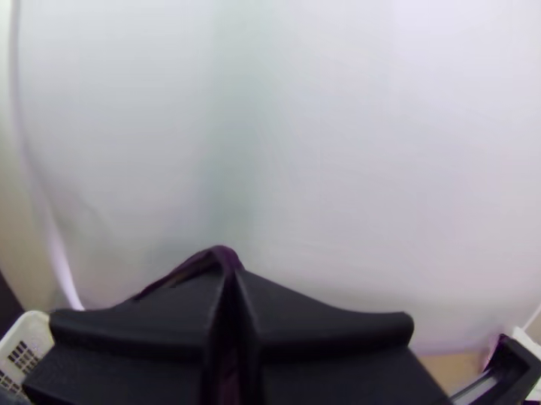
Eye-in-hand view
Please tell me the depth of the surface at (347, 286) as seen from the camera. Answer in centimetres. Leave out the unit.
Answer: 55.0
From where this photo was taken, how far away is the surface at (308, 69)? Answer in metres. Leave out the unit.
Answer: 0.350
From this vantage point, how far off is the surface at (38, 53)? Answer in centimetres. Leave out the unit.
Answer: 30.3
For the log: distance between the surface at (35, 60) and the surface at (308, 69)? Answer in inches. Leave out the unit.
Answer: 21.6
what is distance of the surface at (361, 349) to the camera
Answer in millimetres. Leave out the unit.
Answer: 42
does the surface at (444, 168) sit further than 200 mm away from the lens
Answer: Yes.
